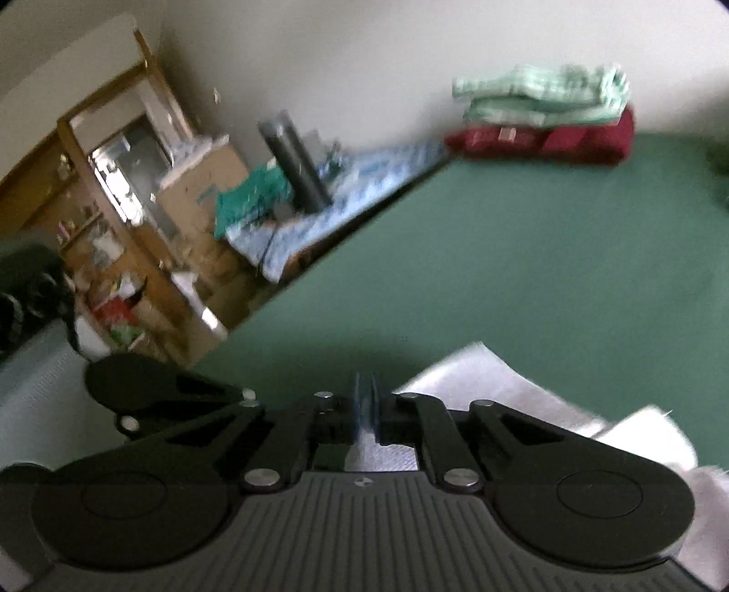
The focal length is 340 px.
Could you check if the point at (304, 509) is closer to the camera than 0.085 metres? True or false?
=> true
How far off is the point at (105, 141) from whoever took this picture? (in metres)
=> 2.475
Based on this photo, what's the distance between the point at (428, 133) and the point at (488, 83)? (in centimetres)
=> 35.6
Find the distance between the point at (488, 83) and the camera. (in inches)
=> 15.2
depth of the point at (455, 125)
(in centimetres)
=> 66.2
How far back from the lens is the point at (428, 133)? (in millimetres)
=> 730
